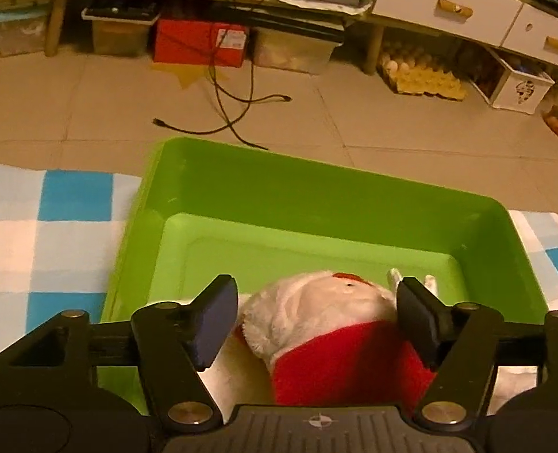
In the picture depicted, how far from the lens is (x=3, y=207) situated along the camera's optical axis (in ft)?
0.88

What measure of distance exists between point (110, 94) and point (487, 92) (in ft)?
3.85

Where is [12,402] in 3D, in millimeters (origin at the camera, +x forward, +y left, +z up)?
(60, 47, -31)

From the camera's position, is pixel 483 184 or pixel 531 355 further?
pixel 483 184

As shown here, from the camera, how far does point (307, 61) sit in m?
1.07

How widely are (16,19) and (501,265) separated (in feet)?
3.57

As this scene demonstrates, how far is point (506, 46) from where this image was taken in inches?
44.05

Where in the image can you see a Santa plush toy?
(310, 305)

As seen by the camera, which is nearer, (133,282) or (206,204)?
(133,282)

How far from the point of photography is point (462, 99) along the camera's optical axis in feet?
4.06

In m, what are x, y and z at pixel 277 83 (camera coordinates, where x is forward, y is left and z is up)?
(1.037, 0.006, 0.356)

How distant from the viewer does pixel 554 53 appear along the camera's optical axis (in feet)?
3.80

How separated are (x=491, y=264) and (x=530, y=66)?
131.5cm

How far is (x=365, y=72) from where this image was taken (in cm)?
117.6

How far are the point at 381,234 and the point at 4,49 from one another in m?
1.04

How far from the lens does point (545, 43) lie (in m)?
1.12

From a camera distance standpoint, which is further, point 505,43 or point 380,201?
point 505,43

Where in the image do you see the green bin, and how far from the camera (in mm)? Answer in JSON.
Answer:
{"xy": [321, 196], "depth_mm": 295}

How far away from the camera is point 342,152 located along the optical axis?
0.93m
